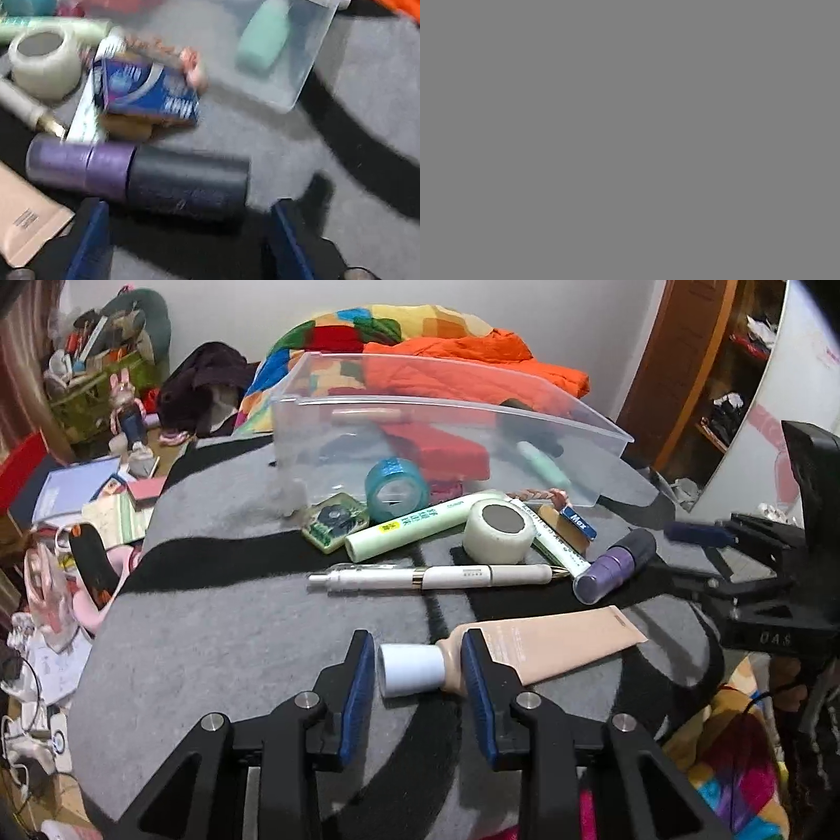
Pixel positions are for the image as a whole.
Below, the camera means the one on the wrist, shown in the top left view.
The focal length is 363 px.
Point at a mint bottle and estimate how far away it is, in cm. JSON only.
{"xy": [264, 35], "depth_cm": 16.0}
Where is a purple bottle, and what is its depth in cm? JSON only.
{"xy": [135, 178], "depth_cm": 13.0}
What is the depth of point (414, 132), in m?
0.179
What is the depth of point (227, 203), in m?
0.128
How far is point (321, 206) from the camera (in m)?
0.150
